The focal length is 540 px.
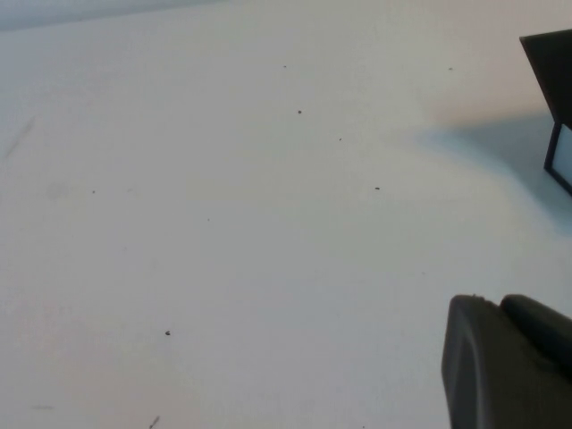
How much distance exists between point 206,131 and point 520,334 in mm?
389

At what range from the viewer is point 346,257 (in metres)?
0.32

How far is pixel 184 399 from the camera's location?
10.33 inches

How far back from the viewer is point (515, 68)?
467 mm

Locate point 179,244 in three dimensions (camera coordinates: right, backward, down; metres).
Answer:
(-0.067, -0.349, 0.015)

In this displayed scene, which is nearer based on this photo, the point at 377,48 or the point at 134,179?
the point at 134,179

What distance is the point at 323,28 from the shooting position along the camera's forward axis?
593 millimetres

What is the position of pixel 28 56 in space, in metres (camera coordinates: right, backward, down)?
(-0.301, -0.645, -0.196)

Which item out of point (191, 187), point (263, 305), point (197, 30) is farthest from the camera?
point (197, 30)

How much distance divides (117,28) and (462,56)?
423 millimetres

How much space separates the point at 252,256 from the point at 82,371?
0.11 meters

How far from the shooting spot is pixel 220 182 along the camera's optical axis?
396 millimetres

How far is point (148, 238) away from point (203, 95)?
0.20 meters

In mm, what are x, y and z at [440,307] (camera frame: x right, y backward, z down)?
(82, -283, 45)

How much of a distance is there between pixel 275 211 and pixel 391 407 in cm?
15.8

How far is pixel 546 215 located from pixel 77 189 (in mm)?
327

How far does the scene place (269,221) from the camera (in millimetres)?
356

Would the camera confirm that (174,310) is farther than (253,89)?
No

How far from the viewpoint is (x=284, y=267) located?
321 mm

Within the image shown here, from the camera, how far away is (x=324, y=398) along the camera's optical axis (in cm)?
25.2

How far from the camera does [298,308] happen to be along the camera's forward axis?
0.30 m

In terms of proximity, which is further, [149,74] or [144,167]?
[149,74]

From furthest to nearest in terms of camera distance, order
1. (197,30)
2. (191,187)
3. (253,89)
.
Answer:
1. (197,30)
2. (253,89)
3. (191,187)
